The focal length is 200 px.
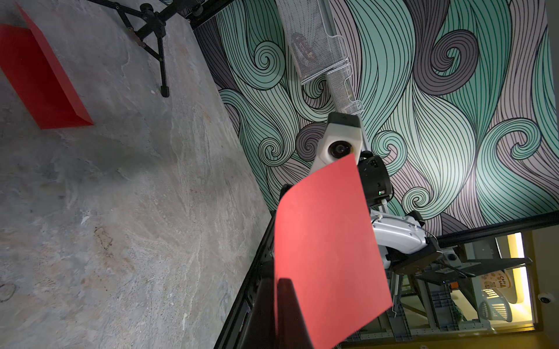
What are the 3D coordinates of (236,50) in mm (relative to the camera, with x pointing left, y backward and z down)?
(143, -703, -431)

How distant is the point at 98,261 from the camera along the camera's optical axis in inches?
9.50

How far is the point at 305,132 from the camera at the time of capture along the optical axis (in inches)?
29.20

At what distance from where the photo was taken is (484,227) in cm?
71.0

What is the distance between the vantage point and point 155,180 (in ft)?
1.148

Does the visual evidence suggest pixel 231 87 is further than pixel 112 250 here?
Yes

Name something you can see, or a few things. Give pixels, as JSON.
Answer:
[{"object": "sheet", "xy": [326, 242]}]

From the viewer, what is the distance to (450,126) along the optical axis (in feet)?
2.109

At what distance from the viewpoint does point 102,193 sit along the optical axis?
10.53 inches

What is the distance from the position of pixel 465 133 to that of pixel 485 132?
0.053 m

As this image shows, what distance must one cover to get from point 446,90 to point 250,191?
700 mm

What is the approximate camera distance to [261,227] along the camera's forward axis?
67.7 cm

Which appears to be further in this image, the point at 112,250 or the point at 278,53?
the point at 278,53

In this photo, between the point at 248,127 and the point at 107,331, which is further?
the point at 248,127

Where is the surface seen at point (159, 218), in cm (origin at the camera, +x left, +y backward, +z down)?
(19.9, -33.6, 6.6)

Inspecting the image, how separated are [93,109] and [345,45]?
0.679m

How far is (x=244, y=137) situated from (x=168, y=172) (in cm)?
44.0

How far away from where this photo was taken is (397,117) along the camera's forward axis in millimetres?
667
